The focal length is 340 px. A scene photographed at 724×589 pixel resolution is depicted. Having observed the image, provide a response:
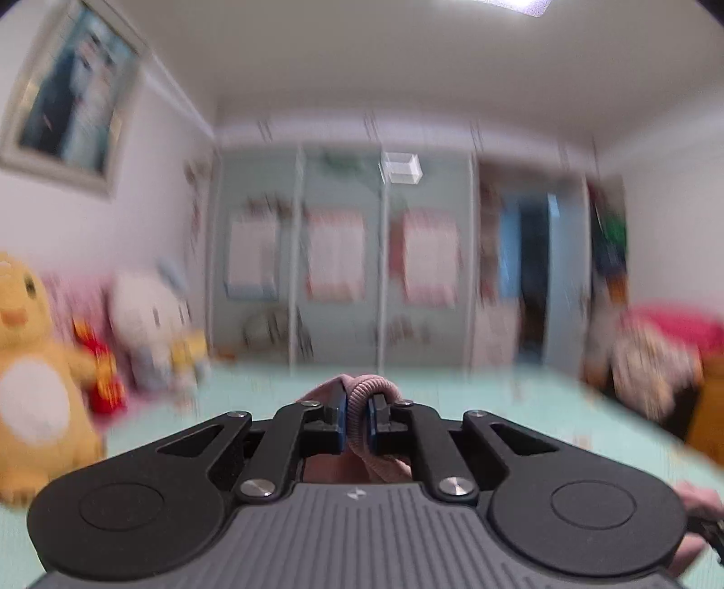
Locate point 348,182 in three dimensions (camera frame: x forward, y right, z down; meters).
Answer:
(2.501, -0.056, -0.957)

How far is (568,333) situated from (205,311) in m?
3.247

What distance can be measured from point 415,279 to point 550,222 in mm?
1843

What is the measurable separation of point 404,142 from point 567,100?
1.471 m

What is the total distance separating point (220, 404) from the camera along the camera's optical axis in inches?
48.22

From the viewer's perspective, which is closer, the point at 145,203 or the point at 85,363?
the point at 85,363

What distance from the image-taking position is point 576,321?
258.0 centimetres

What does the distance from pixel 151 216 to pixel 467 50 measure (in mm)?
2294

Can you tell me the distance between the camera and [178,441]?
7.4cm

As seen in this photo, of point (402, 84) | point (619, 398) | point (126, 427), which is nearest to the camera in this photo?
point (126, 427)

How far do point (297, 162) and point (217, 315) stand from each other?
4.592ft

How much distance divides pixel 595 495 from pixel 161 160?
89.89 inches

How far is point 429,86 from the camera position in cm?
217.9

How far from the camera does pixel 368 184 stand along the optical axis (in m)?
2.497

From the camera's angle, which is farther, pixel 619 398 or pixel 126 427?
pixel 619 398

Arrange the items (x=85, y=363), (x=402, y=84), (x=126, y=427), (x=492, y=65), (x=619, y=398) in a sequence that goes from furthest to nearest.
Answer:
(x=402, y=84) → (x=492, y=65) → (x=619, y=398) → (x=126, y=427) → (x=85, y=363)

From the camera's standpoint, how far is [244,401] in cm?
128.3

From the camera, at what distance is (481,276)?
8.752ft

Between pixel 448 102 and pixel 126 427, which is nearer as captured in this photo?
pixel 126 427

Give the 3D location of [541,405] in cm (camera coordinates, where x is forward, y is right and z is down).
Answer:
(123.7, 79.7, 42.5)

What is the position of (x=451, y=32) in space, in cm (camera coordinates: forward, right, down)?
(152.7, 60.3, -171.6)

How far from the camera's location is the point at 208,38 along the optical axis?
60.44 inches

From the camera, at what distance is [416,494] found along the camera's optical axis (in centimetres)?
5.7
